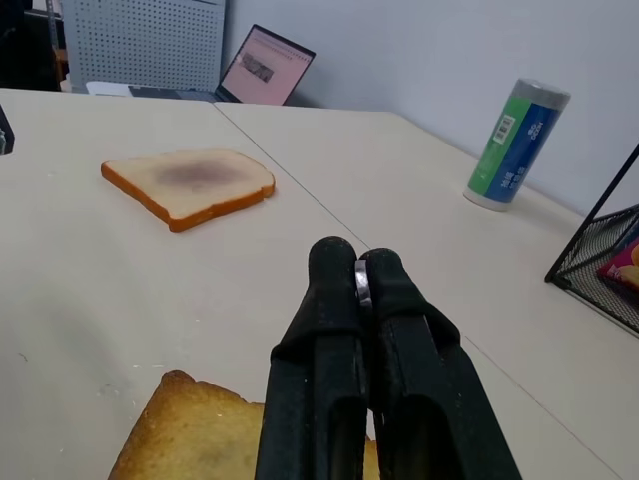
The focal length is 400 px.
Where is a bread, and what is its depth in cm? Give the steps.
Pixel: (187, 187)
Opposite edges: (134, 197), (273, 178)
Span in the image = √((273 − 134)² + (197 − 178)²) = 140 px
Actual span ≈ 12.6 cm
Depth = focal length × actual span ÷ span in the image = 400 × 12.6 ÷ 140 = 36.0 cm
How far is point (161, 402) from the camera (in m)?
0.161
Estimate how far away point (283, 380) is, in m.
0.062
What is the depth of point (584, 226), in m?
0.329
